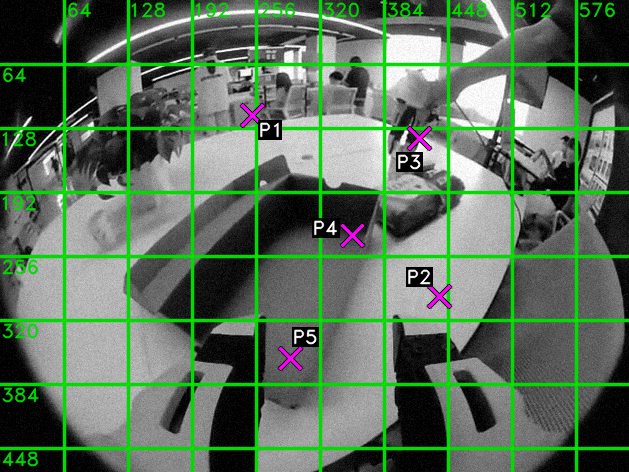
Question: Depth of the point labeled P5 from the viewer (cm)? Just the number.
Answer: 20

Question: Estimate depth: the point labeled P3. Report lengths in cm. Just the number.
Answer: 37

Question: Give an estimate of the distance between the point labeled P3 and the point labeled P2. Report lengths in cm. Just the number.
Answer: 31

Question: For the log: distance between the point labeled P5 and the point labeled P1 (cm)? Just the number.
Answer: 328

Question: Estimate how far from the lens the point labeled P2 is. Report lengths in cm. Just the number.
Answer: 26

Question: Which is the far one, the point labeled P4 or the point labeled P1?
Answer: point labeled P1

